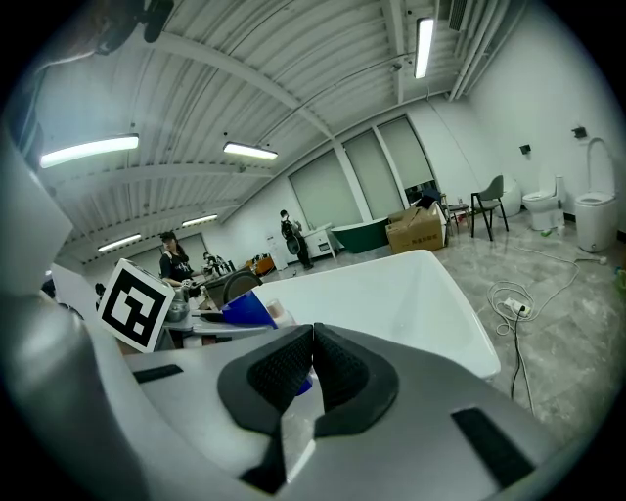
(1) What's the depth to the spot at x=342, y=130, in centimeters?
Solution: 281.4 centimeters
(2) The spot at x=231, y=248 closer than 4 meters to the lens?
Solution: no
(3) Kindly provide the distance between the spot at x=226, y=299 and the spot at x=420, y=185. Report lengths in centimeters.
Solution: 390.7 centimeters
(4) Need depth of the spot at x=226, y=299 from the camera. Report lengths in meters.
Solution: 0.531 meters
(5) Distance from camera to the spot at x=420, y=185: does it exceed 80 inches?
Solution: yes
